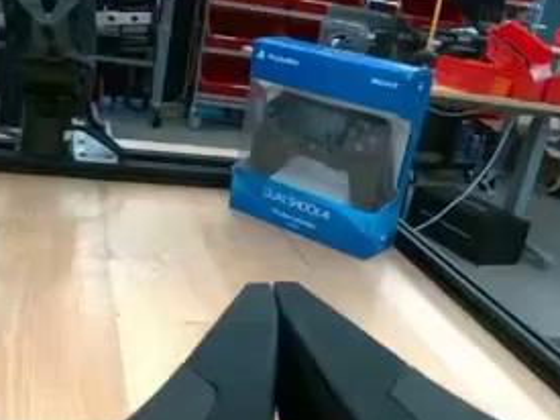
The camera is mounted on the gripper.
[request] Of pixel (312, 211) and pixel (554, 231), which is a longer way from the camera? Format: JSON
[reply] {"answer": "pixel (554, 231)"}
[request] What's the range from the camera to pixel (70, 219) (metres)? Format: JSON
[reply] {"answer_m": 0.59}
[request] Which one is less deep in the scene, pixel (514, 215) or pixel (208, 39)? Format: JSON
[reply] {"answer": "pixel (514, 215)"}
